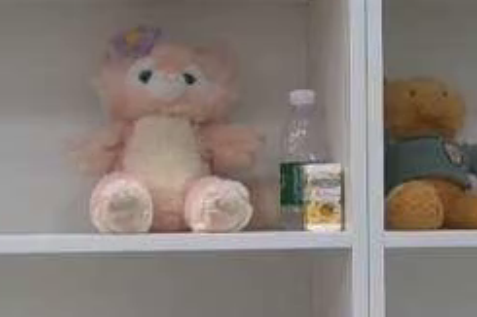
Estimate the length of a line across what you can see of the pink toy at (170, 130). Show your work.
Physical size ≈ 19.0 cm
Edge pixels: (104, 130), (254, 130)
Apparent size = 254 - 104 = 150 px
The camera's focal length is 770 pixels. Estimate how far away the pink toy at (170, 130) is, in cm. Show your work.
Depth = focal length * physical size / apparent size = 770 * 19.0 / 150 = 97.5 cm
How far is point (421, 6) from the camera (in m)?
1.105
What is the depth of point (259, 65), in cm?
109.8
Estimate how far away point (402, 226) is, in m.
0.903
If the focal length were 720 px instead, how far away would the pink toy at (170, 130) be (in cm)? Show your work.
Depth = focal length * physical size / apparent size = 720 * 19.0 / 150 = 91.2 cm
